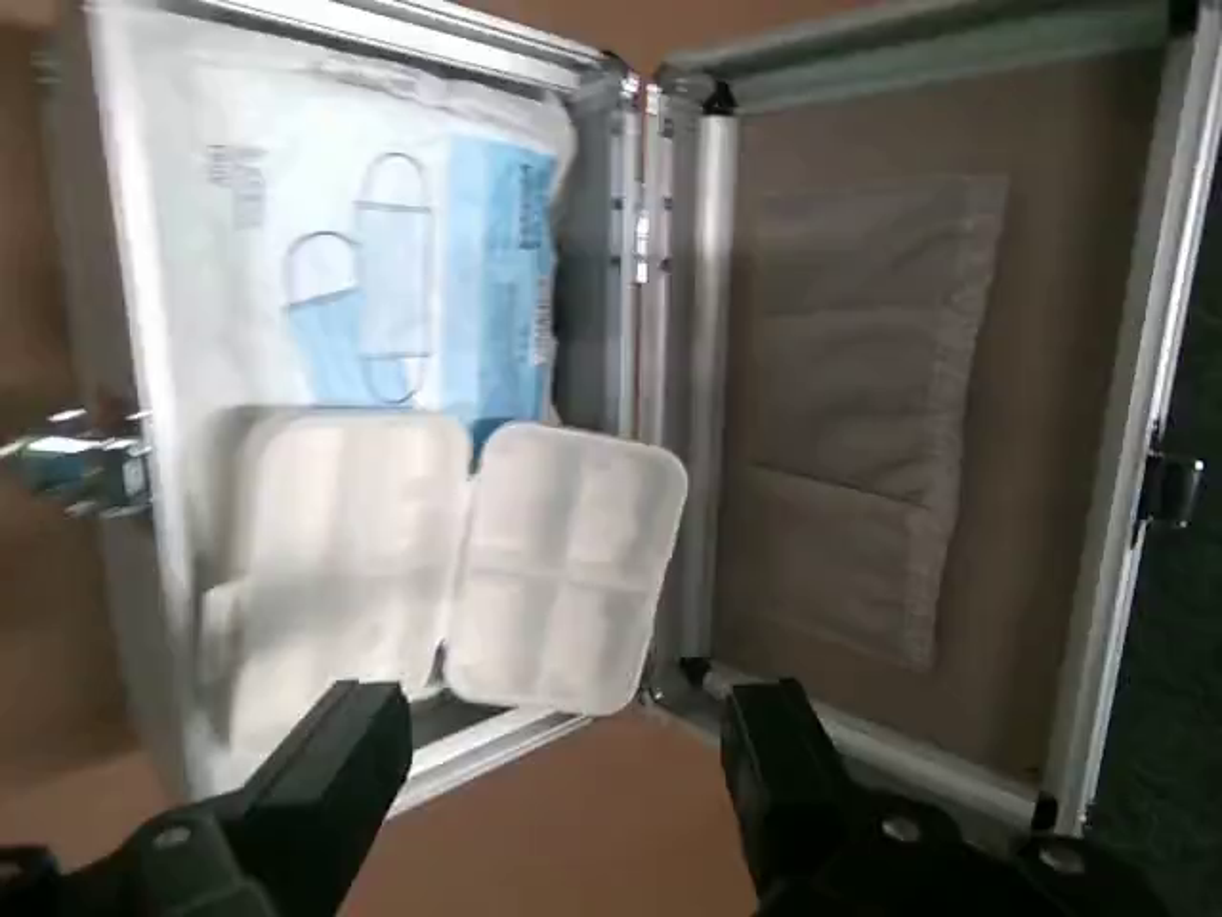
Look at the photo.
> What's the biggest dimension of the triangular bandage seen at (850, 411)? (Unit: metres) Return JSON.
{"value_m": 0.16}
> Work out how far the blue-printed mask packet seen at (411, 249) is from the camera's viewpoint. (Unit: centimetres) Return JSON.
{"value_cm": 23}
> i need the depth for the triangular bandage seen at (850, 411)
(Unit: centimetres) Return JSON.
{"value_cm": 25}
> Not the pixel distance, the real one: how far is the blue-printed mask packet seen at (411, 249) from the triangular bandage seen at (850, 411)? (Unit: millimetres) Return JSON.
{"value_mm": 155}
